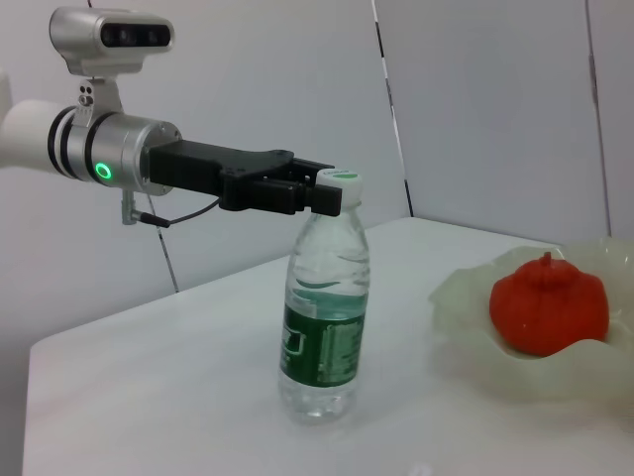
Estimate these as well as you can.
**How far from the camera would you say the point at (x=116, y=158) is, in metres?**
0.409 metres

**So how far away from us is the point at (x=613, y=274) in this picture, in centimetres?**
50.2 centimetres

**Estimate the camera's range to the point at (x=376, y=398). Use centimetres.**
46.4 centimetres

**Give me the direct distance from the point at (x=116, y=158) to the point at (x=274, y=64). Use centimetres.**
48.6 centimetres

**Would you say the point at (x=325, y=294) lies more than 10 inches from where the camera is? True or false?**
True

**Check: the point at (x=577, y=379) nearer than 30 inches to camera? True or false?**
True

